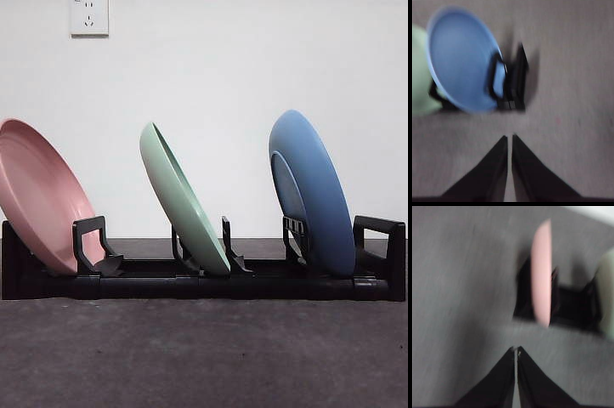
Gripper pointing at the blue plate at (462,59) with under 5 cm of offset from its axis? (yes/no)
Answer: No
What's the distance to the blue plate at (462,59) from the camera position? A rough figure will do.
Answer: 39 cm
